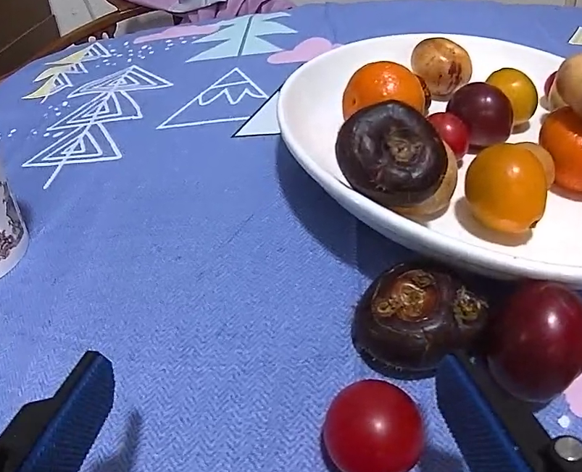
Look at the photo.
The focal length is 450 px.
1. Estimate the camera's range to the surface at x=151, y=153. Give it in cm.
About 27.3 cm
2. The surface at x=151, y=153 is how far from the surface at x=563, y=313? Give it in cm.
About 24.5 cm
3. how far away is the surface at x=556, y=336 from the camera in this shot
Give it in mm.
About 118 mm
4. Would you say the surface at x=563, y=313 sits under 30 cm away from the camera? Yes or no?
Yes
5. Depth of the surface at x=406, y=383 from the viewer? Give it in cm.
About 14.7 cm
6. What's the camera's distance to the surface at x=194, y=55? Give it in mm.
About 393 mm
